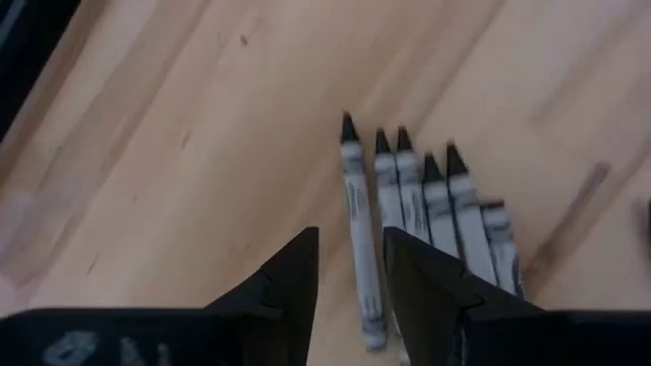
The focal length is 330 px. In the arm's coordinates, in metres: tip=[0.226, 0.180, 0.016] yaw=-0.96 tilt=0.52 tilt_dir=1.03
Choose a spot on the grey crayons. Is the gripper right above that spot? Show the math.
Grey crayons: at (418, 203)
Where the gripper would land: (365, 240)
Offset right in the picture: about 0.021 m
Offset up in the picture: about 0.014 m
Picture right, in the arm's axes = (cos(yaw), sin(yaw)) = (cos(-0.96), sin(-0.96)) = (0.574, -0.819)
Picture up, in the arm's axes = (-sin(yaw), cos(yaw)) = (0.819, 0.574)
Move = offset right * picture right + offset up * picture up = 0.021 * (0.574, -0.819) + 0.014 * (0.819, 0.574) = (0.024, -0.009) m
Goal = tip + move = (0.226, 0.180) + (0.024, -0.009) = (0.250, 0.171) m
Length of the move = sqrt(0.024^2 + (-0.009)^2) = 0.026 m
Lined up (within 0.02 m)? 0.026 >= 0.02, so no
